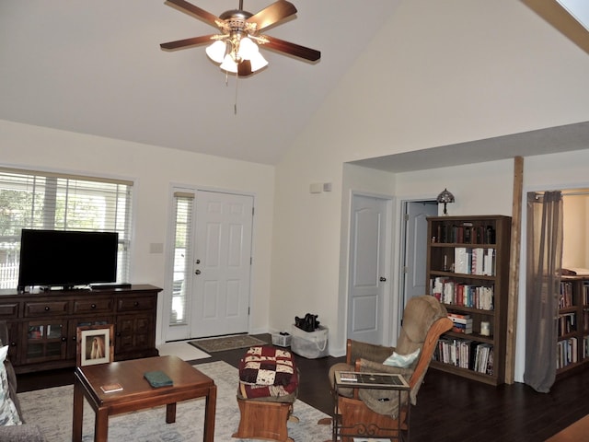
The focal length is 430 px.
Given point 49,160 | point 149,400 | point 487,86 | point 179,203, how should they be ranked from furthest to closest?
point 179,203 → point 49,160 → point 487,86 → point 149,400

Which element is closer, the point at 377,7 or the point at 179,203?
the point at 377,7

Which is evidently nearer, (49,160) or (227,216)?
(49,160)

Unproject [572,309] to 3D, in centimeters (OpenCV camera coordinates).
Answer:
(320, 102, 496)

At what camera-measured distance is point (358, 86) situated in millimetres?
5129

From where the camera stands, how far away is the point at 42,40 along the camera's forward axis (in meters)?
3.87

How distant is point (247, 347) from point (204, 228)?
1.68 metres

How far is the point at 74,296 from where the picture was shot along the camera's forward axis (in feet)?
14.5

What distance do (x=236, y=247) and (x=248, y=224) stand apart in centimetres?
38

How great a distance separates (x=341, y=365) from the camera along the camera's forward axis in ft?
11.1

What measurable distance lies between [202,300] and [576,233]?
17.2 ft

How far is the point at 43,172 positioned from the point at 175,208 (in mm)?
1554

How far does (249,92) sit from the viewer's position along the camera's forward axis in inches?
199

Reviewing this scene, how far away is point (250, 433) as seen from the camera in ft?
9.80

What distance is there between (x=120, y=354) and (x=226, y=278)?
184 cm

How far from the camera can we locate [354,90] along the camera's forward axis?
17.0ft

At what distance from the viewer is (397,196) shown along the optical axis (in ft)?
19.5

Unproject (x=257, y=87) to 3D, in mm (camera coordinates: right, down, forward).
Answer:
(-433, -1547, 5020)

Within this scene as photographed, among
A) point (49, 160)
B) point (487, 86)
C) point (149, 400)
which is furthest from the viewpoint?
point (49, 160)

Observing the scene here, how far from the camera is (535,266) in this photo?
445cm

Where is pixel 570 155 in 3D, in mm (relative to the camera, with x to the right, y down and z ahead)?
(2714, -648, 4250)

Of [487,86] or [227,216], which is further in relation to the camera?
[227,216]

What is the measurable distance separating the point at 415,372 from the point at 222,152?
4.03 meters
